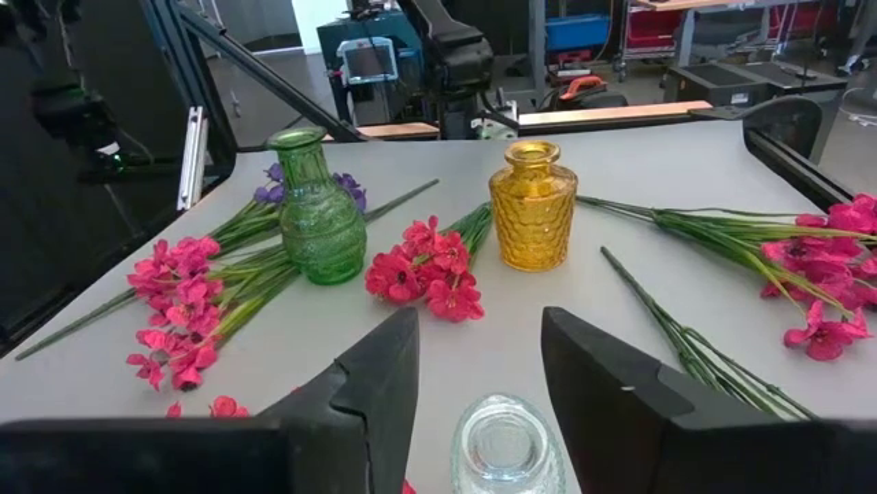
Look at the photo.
(1) How far must the fingertips go to be at the green vase @ (321, 218), in centimeters?
Solution: Around 29.0 cm.
(2) What forward advance puts the fingertips level with the yellow vase @ (535, 185), in centimeters?
Solution: Around 25.2 cm.
(3) how far is the yellow vase @ (535, 185) off the gripper centerline, left or right, in centimeters?
Solution: Right: 6.4 cm.
